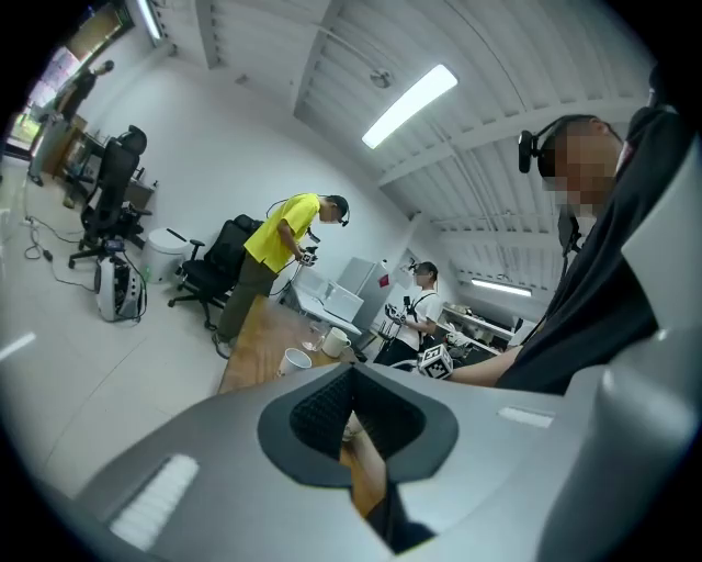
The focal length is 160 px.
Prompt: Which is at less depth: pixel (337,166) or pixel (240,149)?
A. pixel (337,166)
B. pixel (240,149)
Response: B.

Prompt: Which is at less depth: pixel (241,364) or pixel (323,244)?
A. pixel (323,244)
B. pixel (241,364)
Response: B.

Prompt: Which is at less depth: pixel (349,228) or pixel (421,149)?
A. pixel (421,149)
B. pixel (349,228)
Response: A.

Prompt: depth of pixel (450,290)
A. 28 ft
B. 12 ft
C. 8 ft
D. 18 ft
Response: B.

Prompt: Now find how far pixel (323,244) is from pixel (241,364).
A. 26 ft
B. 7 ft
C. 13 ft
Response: B.

